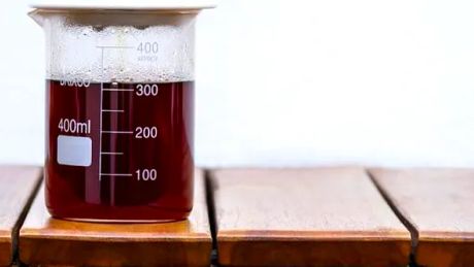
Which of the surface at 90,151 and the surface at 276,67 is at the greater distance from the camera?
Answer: The surface at 276,67.
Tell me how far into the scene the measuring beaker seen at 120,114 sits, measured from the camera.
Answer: 967 mm.
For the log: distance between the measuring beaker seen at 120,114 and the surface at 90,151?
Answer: 25 mm.
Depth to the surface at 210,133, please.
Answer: 1201 mm.
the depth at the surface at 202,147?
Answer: 1200 mm.
